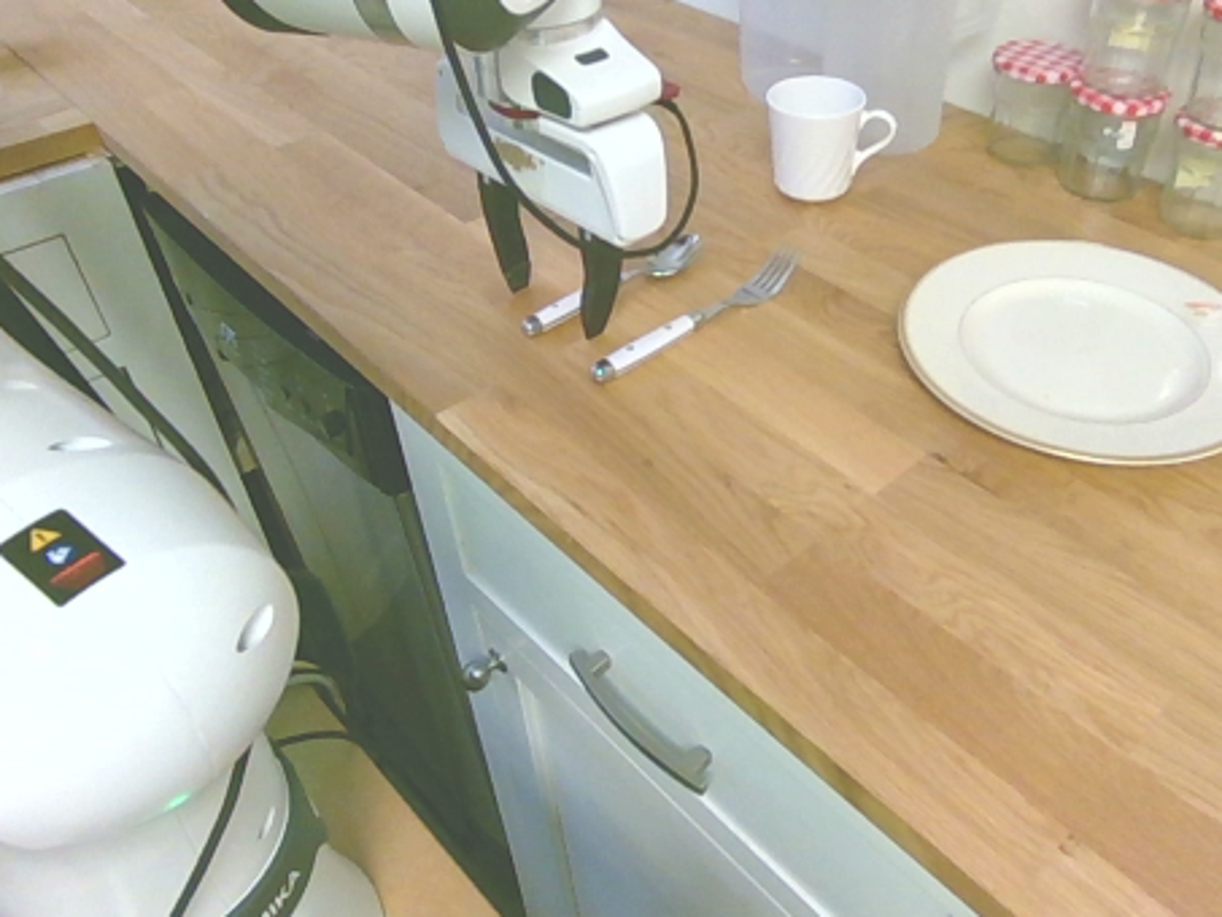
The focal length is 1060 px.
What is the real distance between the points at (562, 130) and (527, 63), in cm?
4.2
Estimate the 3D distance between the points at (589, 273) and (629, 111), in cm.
12.6
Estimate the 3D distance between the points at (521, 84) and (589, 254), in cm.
12.2
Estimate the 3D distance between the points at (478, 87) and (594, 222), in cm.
10.5
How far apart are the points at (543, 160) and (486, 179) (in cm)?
9.0
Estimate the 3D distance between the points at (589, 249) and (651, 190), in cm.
7.2
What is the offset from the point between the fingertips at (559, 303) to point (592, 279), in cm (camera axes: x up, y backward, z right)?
1.1, 6.5, 3.4
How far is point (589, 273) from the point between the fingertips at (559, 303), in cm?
7.4
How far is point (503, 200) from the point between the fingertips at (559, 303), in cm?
8.3
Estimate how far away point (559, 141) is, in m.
0.654
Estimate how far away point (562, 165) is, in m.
0.659
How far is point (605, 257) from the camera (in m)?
0.700
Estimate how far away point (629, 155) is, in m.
0.625
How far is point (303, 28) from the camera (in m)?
0.554
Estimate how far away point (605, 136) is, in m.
0.616
